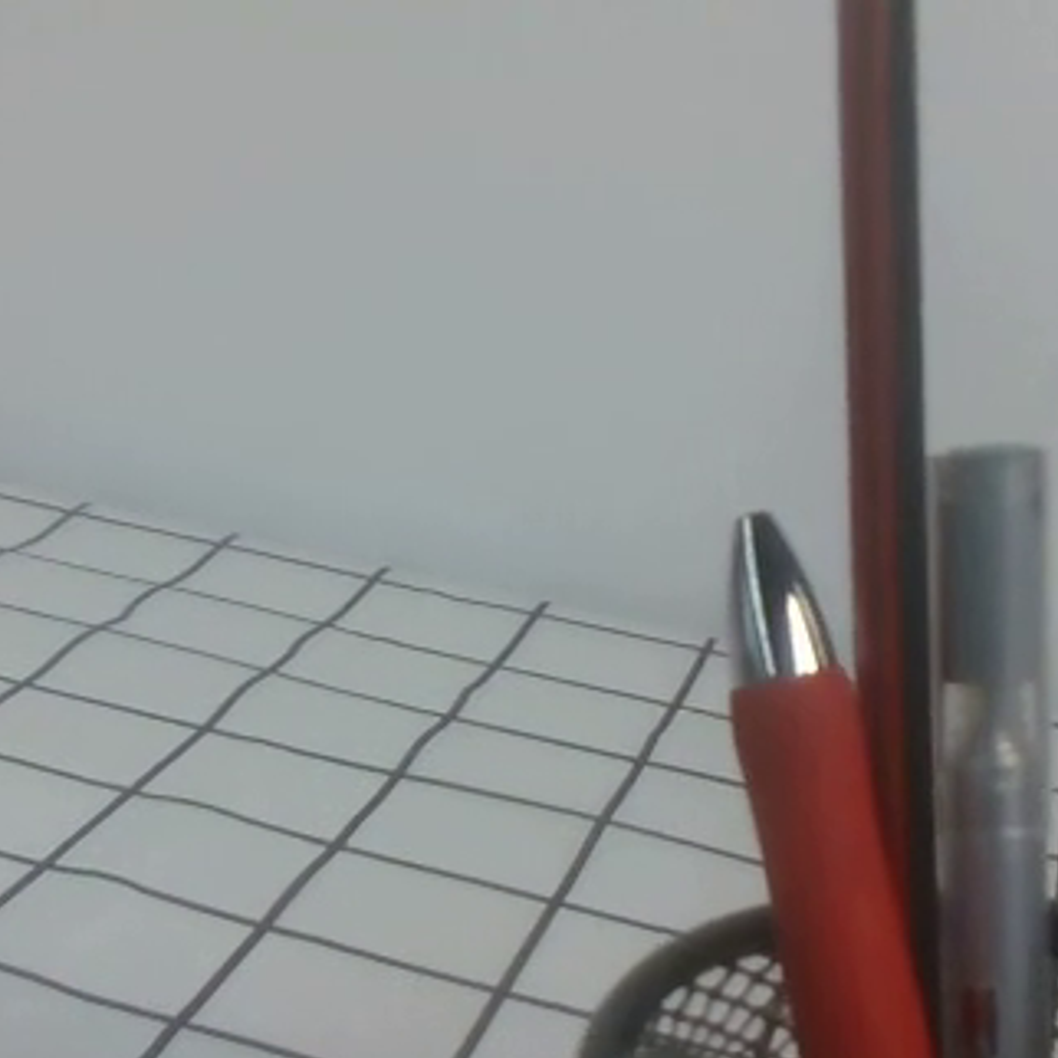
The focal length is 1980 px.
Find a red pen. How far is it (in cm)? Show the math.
Position in the image: (859, 1020)
Endpoints: (783, 960), (905, 934)
Apparent span = sqrt((905 - 783)**2 + (960 - 934)**2) = 125 px
Real span ~ 1.1 cm
Distance = focal length * real span / apparent span = 1980 * 1.1 / 125 = 17.4 cm
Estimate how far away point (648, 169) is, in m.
0.515
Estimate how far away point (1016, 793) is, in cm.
18.6
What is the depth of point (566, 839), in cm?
43.9
